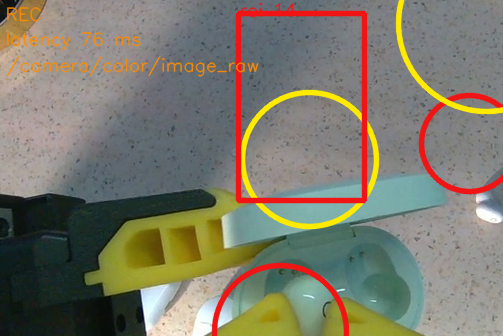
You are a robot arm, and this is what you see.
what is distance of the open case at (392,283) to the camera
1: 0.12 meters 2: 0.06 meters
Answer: 1
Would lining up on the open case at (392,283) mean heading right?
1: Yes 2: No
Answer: 1
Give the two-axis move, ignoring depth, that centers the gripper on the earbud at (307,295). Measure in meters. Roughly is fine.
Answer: left: 0.00 meters, up: 0.01 meters
